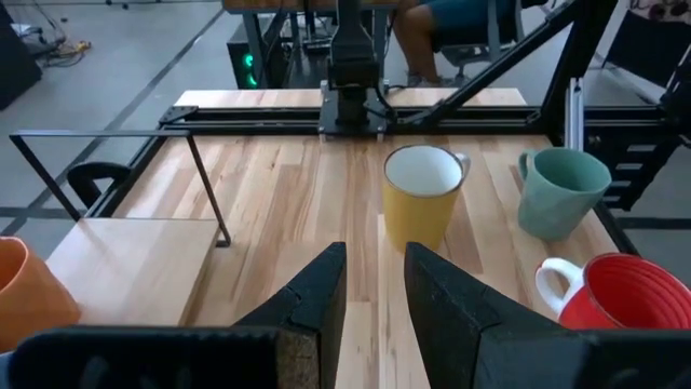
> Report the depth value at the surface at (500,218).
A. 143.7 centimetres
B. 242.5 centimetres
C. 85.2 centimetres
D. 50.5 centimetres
D
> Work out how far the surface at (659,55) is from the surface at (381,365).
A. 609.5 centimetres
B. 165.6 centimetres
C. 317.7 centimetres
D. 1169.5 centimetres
C
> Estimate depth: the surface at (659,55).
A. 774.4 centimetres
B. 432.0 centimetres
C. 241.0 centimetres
C
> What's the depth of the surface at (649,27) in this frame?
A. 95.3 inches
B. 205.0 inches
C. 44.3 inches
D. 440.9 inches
A
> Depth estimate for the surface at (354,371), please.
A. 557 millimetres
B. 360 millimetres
B
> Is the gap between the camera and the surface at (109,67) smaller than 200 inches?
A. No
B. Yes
B
